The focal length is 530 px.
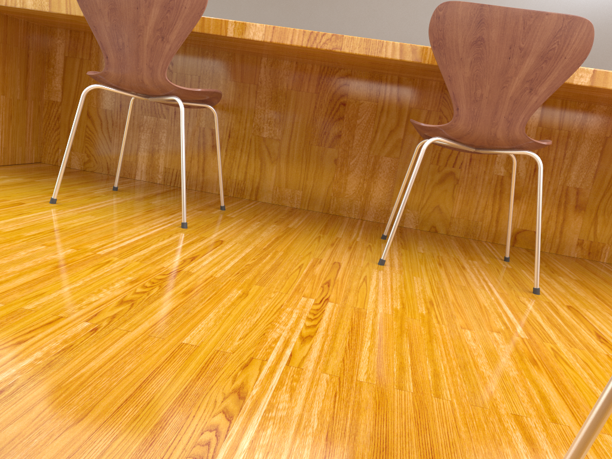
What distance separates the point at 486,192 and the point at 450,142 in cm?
66

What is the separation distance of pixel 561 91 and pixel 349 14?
2.68ft

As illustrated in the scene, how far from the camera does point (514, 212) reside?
2.00 m

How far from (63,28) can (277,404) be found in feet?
6.67

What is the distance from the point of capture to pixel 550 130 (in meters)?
1.93

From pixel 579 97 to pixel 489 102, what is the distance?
2.05ft

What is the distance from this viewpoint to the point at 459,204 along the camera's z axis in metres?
2.02

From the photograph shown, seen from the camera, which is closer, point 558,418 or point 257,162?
point 558,418

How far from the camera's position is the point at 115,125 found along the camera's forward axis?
218cm

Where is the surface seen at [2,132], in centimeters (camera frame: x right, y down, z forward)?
(-115, -37, 201)

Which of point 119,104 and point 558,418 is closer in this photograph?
point 558,418

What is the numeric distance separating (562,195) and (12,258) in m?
1.79

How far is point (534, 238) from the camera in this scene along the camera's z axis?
200 centimetres

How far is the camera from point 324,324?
0.95 metres

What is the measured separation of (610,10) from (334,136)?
1.06m

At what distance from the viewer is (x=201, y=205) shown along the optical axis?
74.1 inches

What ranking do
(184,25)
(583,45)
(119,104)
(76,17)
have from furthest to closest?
(119,104), (76,17), (184,25), (583,45)

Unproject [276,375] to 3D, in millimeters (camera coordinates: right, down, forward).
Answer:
(-41, 203, 738)

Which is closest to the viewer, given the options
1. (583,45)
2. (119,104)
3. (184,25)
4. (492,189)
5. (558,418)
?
(558,418)

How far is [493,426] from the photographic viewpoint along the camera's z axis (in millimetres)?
690

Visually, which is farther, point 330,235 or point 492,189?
point 492,189

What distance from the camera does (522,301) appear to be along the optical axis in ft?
4.24

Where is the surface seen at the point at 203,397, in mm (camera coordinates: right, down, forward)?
(-126, 207, 654)
